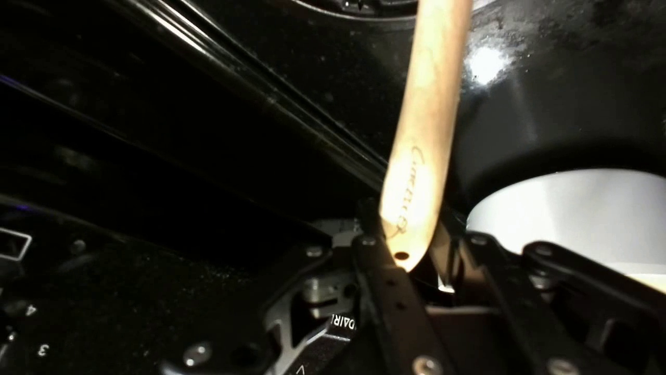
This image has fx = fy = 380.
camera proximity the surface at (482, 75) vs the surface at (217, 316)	the surface at (217, 316)
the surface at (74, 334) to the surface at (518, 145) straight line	0.368 m
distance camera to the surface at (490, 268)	0.104 m
